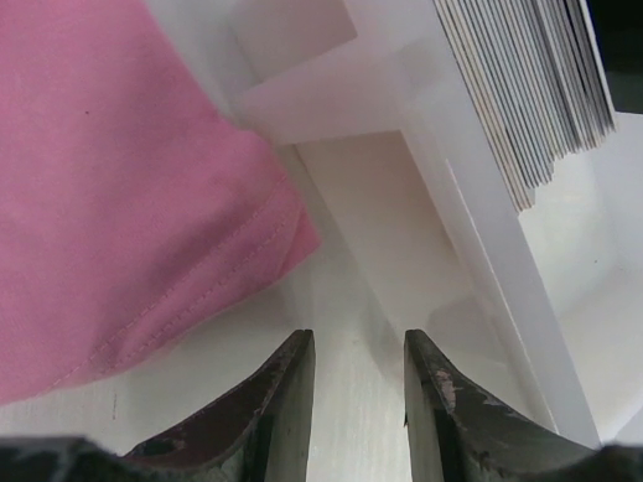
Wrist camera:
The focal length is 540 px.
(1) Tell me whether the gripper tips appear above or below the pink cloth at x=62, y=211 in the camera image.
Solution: Below
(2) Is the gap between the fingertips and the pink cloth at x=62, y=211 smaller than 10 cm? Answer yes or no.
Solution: Yes
